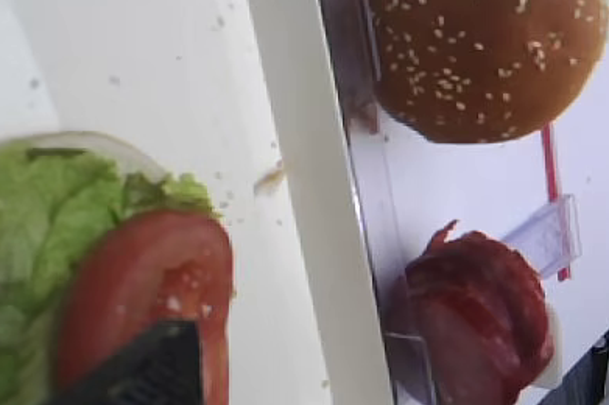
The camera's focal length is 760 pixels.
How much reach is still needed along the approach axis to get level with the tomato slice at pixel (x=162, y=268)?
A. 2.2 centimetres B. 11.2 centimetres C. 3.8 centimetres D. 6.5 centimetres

D

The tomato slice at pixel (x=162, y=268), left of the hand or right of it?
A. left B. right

A

